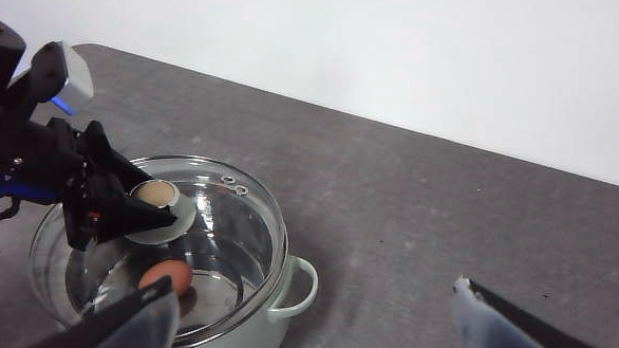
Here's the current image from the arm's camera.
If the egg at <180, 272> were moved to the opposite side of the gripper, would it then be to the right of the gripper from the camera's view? yes
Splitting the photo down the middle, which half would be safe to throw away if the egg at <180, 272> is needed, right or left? right
